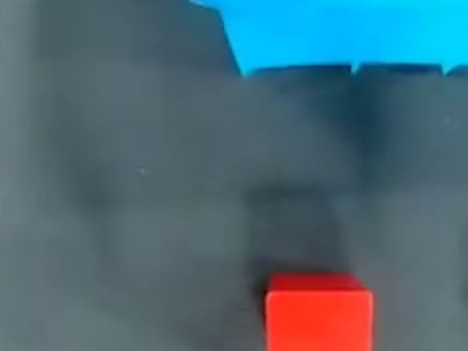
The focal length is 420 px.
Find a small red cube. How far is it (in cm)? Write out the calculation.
Position in the image: (320, 318)
Opposite edges: (266, 333), (371, 333)
Apparent span = 371 - 266 = 105 px
Actual span ≈ 3.0 cm
Depth = focal length × actual span / apparent span = 420 × 3.0 / 105 = 12.0 cm
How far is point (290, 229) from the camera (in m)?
0.139
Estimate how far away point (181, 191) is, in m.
0.139
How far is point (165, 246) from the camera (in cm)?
14.0
